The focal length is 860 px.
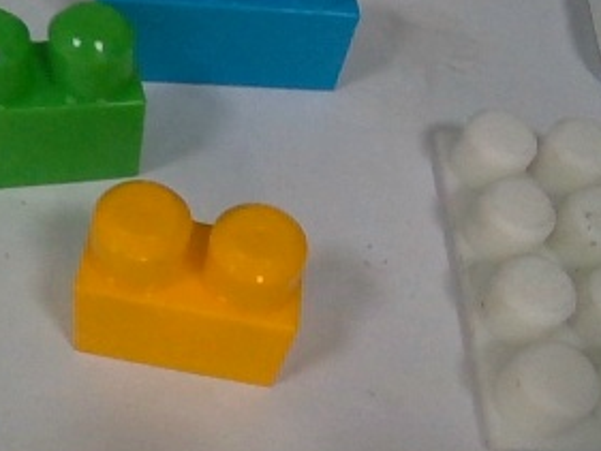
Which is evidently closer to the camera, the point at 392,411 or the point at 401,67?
the point at 392,411

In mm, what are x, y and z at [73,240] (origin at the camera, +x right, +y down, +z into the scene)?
(-76, 5, 280)

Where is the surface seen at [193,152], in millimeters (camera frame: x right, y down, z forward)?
(-40, -26, 317)

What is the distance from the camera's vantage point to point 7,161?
27.5cm

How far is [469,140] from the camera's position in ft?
1.057

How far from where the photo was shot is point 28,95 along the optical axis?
0.261m

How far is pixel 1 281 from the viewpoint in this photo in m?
0.265

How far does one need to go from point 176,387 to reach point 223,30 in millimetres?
135

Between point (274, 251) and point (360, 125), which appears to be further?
point (360, 125)

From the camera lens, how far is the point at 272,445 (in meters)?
0.253

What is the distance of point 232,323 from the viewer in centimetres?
23.6

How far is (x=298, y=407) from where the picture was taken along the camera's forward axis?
0.263 metres

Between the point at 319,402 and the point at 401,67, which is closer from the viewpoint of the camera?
the point at 319,402

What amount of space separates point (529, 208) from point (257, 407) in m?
0.116

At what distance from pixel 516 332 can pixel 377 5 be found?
178 mm

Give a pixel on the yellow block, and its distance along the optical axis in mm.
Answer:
(189, 281), 233 mm

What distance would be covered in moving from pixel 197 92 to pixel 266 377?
12.8 cm

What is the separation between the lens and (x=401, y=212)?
1.057ft
